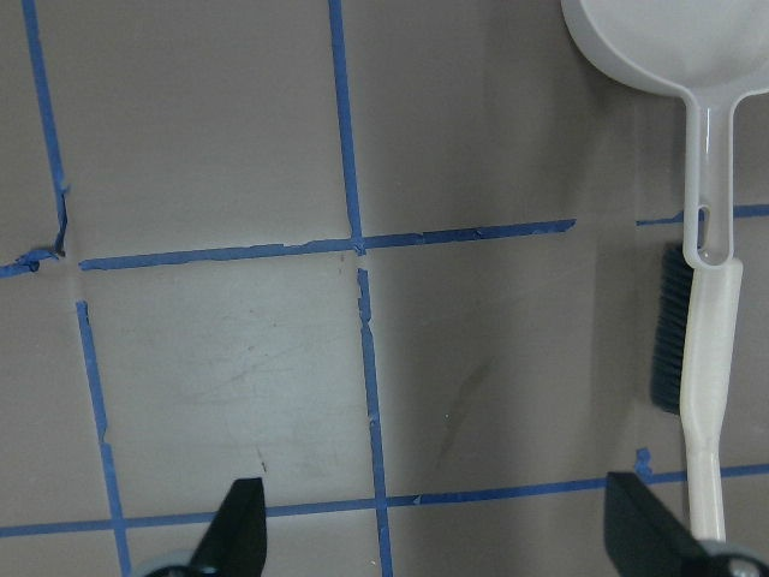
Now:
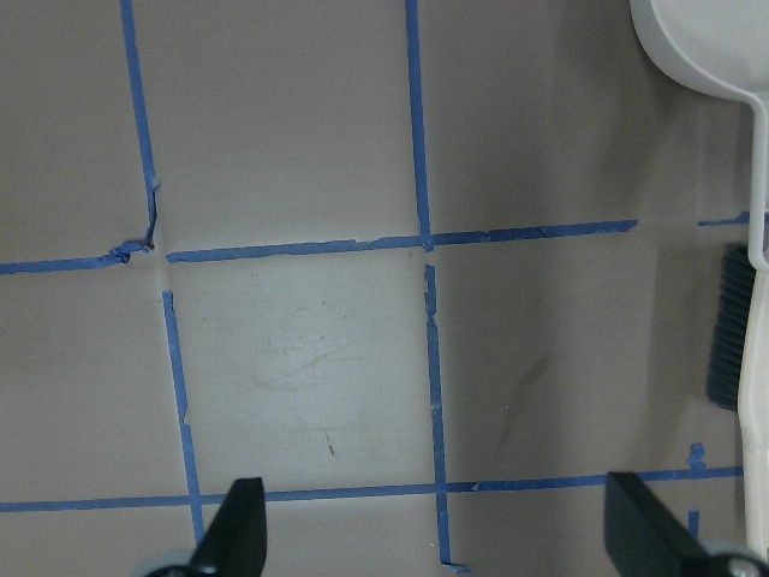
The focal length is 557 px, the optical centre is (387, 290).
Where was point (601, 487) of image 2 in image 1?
[546, 496]
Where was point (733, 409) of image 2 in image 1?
[677, 412]
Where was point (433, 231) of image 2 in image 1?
[364, 234]
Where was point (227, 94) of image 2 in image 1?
[141, 90]
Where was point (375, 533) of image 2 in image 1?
[313, 552]
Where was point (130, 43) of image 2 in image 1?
[34, 36]
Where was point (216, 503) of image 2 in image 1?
[142, 525]
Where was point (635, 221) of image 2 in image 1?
[572, 221]
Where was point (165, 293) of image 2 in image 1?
[79, 304]
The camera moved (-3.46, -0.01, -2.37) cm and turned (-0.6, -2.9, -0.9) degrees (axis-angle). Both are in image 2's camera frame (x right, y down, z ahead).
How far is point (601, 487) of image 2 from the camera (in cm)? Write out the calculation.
Match in image 1: (546, 496)
Lens distortion: small
Corrected for the turn = (546, 496) rotated by (0.6, 2.9, 0.9) degrees = (573, 495)
Parallax in x = 573 − 601 = -28 px
Pixels from centre = 573 − 387 = 186 px
Depth = (focal length × move right − pixels from centre × move ahead) / parallax = (557 × (-3.46) − 186 × (-2.37)) / (-28) = (-1927.22 − (-440.82)) / (-28) = -1486.4 / (-28) = 53.1 cm
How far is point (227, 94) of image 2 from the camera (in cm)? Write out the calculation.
Match in image 1: (141, 90)
Lens distortion: small
Corrected for the turn = (141, 90) rotated by (0.6, 2.9, 0.9) degrees = (176, 84)
Parallax in x = 176 − 227 = -51 px
Pixels from centre = 176 − 387 = -211 px
Depth = (focal length × move right − pixels from centre × move ahead) / parallax = (557 × (-3.46) − (-211) × (-2.37)) / (-51) = (-1927.22 − 500.07) / (-51) = -2427.29 / (-51) = 47.6 cm
